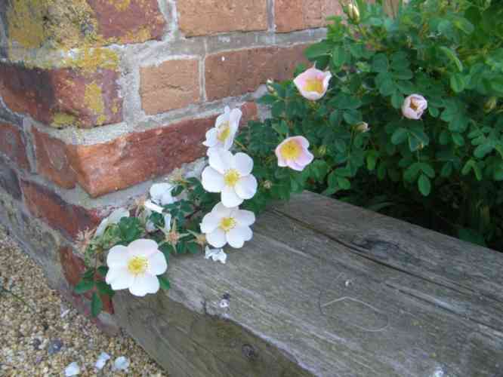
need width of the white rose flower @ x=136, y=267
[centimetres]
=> Roughly 6.7 centimetres
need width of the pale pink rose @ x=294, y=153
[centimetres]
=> Roughly 4.2 centimetres
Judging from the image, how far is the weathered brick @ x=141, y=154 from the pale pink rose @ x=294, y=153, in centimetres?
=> Roughly 22.0 centimetres
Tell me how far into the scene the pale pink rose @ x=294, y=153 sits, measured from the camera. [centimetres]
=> Roughly 77.0 centimetres
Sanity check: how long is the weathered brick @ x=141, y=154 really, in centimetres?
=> Roughly 23.8 centimetres
